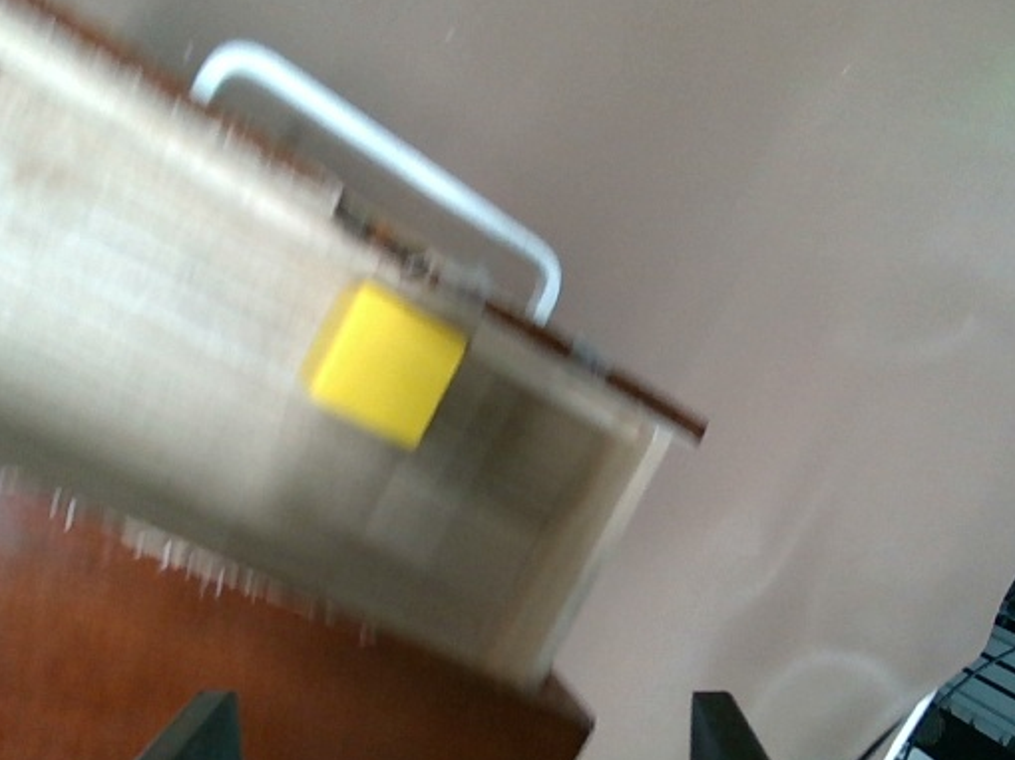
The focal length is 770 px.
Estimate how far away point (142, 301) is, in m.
0.346
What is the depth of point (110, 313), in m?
0.343
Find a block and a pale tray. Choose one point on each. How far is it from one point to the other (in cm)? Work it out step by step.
Block: at (387, 365), depth ≈ 32.8 cm
Pale tray: at (118, 341), depth ≈ 34.6 cm
Gap across the image ≈ 12.5 cm
Depth gap = 34.6 - 32.8 = 1.8 cm
Total distance = √(gap across the image² + depth gap²) = √(12.5² + 1.8²) = 12.6 cm
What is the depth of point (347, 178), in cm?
44.4
